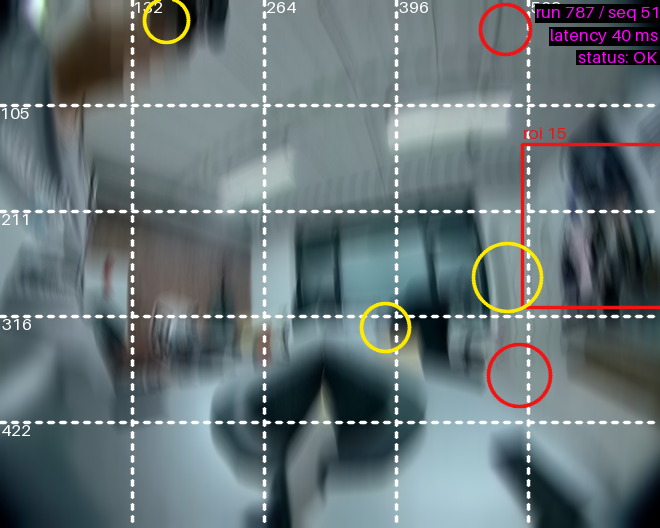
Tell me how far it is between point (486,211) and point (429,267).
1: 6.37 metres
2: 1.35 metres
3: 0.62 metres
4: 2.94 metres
2
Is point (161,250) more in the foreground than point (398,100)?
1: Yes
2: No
2
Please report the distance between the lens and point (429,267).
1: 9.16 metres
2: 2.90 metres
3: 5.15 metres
2
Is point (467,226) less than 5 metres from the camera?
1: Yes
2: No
1
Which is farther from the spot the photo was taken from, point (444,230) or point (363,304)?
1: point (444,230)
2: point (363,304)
2
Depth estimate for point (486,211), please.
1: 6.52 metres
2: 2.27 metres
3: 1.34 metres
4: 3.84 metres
2
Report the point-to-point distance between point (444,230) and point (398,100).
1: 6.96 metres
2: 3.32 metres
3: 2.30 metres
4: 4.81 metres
3
